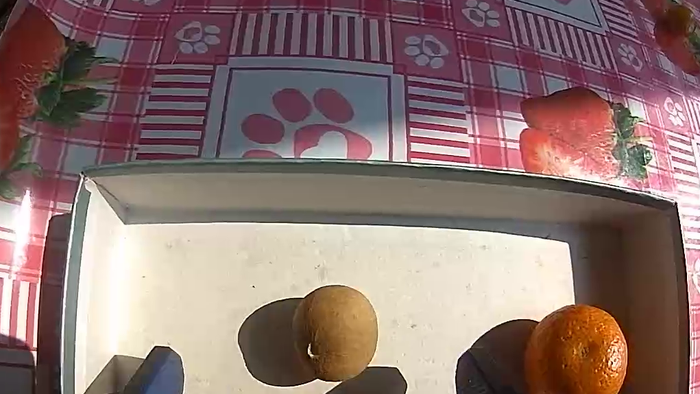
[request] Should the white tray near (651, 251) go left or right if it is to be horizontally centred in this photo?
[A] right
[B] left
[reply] B
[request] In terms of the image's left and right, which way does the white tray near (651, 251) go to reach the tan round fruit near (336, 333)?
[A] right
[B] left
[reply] B
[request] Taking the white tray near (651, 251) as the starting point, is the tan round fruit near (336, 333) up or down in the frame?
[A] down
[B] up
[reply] A
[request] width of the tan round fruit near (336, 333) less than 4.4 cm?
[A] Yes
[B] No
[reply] A
